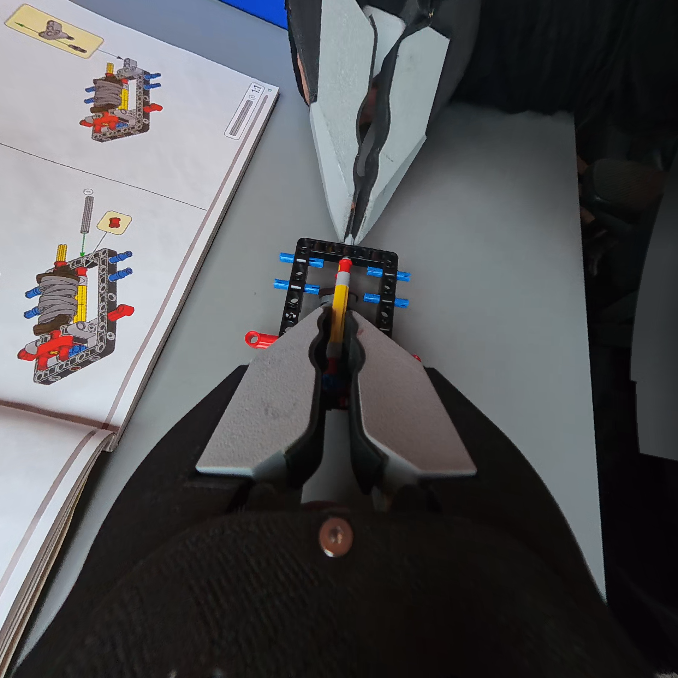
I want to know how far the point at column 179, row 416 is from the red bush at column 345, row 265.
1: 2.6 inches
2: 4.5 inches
2
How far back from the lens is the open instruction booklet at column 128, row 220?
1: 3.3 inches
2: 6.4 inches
2
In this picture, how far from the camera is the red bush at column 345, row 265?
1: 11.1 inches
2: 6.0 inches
2
